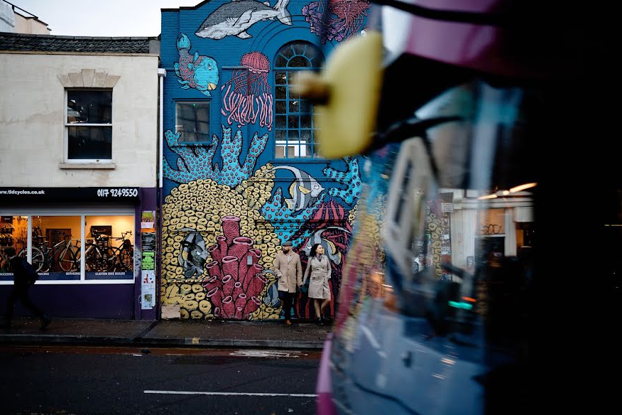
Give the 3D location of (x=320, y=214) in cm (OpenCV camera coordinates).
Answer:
(24, 17, 1270)

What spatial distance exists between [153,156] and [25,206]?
11.3 feet

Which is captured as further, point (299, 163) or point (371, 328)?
point (299, 163)

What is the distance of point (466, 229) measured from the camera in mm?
2087

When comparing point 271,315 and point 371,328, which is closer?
point 371,328

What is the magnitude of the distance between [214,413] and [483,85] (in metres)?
5.19

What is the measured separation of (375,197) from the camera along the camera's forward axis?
2847 mm

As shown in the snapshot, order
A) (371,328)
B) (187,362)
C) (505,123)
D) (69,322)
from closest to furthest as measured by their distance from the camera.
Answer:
(505,123) < (371,328) < (187,362) < (69,322)

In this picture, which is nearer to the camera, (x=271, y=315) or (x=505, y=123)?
(x=505, y=123)

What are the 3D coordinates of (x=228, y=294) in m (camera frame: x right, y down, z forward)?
(-2.04, 2.17, 12.70)

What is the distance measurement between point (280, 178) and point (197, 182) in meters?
2.10

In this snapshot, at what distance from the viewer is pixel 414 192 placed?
2.36 metres

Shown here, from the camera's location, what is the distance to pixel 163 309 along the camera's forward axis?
12693 mm

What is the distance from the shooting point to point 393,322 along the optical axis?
235cm

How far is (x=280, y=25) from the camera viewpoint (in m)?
13.1

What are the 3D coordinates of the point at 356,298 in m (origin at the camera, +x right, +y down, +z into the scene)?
(0.25, 0.50, 2.81)

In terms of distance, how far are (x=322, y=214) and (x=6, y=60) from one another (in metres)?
8.81

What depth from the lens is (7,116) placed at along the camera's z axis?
12775 mm

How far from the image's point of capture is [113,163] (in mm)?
12674

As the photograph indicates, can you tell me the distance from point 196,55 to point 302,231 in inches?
205

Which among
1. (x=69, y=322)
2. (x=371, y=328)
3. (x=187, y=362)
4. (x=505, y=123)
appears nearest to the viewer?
(x=505, y=123)

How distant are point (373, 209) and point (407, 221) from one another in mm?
423

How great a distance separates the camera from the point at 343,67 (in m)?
2.32
